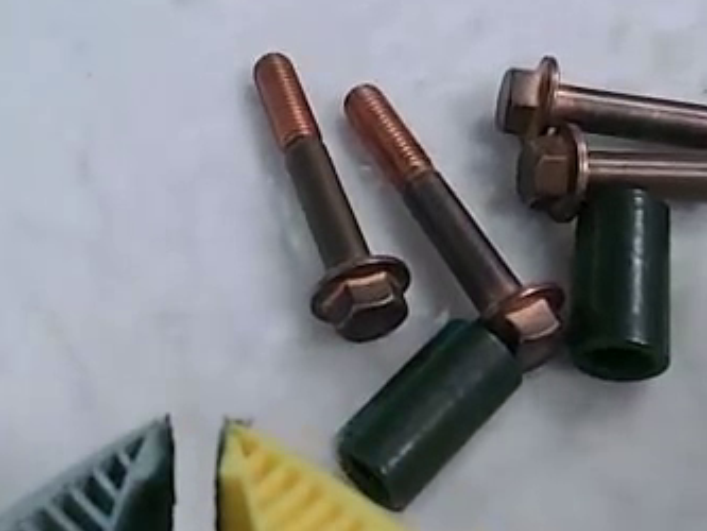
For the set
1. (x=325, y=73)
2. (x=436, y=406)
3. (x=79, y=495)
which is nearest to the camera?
(x=79, y=495)

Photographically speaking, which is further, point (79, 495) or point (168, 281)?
point (168, 281)

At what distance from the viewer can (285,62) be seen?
0.736 feet

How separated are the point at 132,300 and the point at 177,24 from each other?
80mm

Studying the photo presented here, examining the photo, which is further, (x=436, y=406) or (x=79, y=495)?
(x=436, y=406)

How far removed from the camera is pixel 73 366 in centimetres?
19.5

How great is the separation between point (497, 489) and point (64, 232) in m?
0.108

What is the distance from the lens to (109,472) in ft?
0.376

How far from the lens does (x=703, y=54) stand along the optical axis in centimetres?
23.2

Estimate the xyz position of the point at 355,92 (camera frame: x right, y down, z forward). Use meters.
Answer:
(0.000, -0.039, 0.219)

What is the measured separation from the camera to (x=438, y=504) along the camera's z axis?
18.1 cm

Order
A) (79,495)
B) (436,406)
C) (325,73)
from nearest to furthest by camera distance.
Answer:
(79,495) < (436,406) < (325,73)

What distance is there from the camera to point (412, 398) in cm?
17.6

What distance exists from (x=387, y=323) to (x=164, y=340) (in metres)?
0.047

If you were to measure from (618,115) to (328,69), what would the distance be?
0.067 metres

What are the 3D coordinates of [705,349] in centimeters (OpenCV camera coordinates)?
(6.7, 1.6, 19.6)

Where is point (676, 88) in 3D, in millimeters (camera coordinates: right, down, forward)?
(72, -40, 228)

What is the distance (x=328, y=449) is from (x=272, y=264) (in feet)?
0.141

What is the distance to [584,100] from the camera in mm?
211

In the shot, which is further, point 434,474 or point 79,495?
point 434,474

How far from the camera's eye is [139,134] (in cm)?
22.4

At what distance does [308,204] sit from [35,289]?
6.3cm

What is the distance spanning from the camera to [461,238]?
7.68 inches
